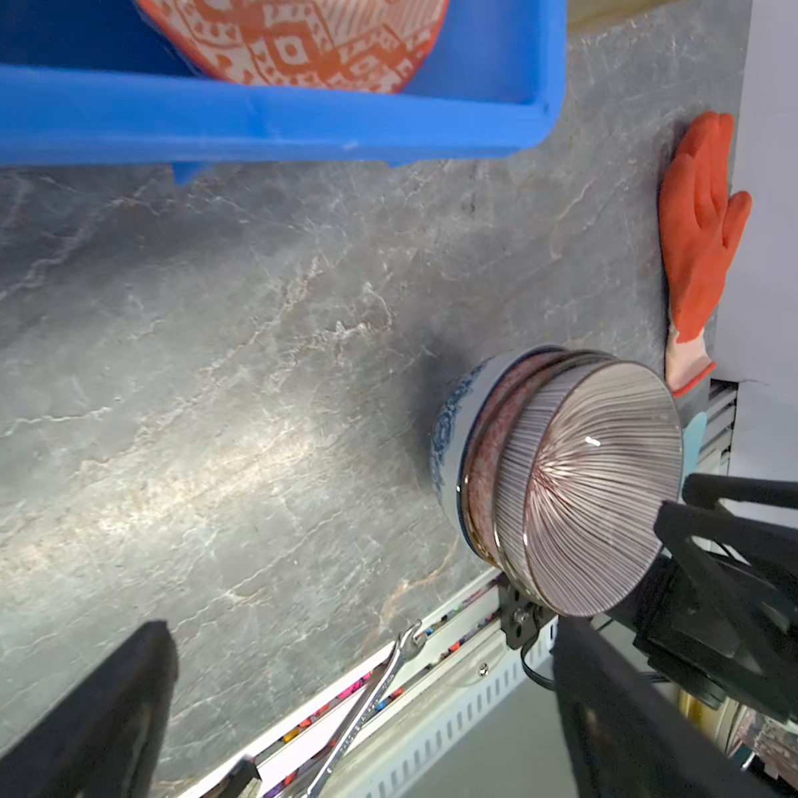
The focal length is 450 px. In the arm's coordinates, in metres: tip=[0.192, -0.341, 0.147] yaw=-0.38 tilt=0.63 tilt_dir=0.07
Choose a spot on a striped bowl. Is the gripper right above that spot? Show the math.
Striped bowl: at (586, 484)
Where the gripper would land: (188, 458)
Offset right in the picture: about 0.197 m
Offset up in the picture: about -0.031 m
Picture right, in the arm's axes = (cos(yaw), sin(yaw)) = (cos(-0.38), sin(-0.38)) = (0.929, -0.371)
Picture up, in the arm's axes = (-sin(yaw), cos(yaw)) = (0.371, 0.929)
Move = offset right * picture right + offset up * picture up = 0.197 * (0.929, -0.371) + (-0.031) * (0.371, 0.929) = (0.172, -0.102) m
Goal = tip + move = (0.192, -0.341) + (0.172, -0.102) = (0.364, -0.443) m
Distance to move = sqrt(0.172^2 + (-0.102)^2) = 0.200 m
Lined up (within 0.02 m)? 0.200 >= 0.02, so no
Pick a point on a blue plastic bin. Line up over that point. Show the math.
Blue plastic bin: at (122, 117)
Where the gripper would land: (188, 458)
Offset right in the picture: about -0.029 m
Offset up in the picture: about 0.099 m
Picture right, in the arm's axes = (cos(yaw), sin(yaw)) = (cos(-0.38), sin(-0.38)) = (0.929, -0.371)
Picture up, in the arm's axes = (-sin(yaw), cos(yaw)) = (0.371, 0.929)
Move = offset right * picture right + offset up * picture up = -0.029 * (0.929, -0.371) + 0.099 * (0.371, 0.929) = (0.010, 0.103) m
Goal = tip + move = (0.192, -0.341) + (0.010, 0.103) = (0.202, -0.238) m
Distance to move = sqrt(0.010^2 + 0.103^2) = 0.103 m
Lined up before the move (within 0.02 m)? 0.103 >= 0.02, so no
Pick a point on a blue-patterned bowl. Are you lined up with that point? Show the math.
Blue-patterned bowl: at (450, 443)
Where the gripper would land: (188, 458)
Offset right in the picture: about 0.116 m
Offset up in the picture: about -0.001 m
Picture right, in the arm's axes = (cos(yaw), sin(yaw)) = (cos(-0.38), sin(-0.38)) = (0.929, -0.371)
Picture up, in the arm's axes = (-sin(yaw), cos(yaw)) = (0.371, 0.929)
Move = offset right * picture right + offset up * picture up = 0.116 * (0.929, -0.371) + (-0.001) * (0.371, 0.929) = (0.107, -0.044) m
Goal = tip + move = (0.192, -0.341) + (0.107, -0.044) = (0.299, -0.385) m
Distance to move = sqrt(0.107^2 + (-0.044)^2) = 0.116 m
Lined up (within 0.02 m)? 0.116 >= 0.02, so no
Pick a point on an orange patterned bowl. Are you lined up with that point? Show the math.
Orange patterned bowl: at (295, 42)
Where the gripper would land: (188, 458)
Offset right in the picture: about 0.044 m
Offset up in the picture: about 0.157 m
Picture right, in the arm's axes = (cos(yaw), sin(yaw)) = (cos(-0.38), sin(-0.38)) = (0.929, -0.371)
Picture up, in the arm's axes = (-sin(yaw), cos(yaw)) = (0.371, 0.929)
Move = offset right * picture right + offset up * picture up = 0.044 * (0.929, -0.371) + 0.157 * (0.371, 0.929) = (0.099, 0.130) m
Goal = tip + move = (0.192, -0.341) + (0.099, 0.130) = (0.291, -0.211) m
Distance to move = sqrt(0.099^2 + 0.130^2) = 0.163 m
Lined up (within 0.02 m)? 0.163 >= 0.02, so no
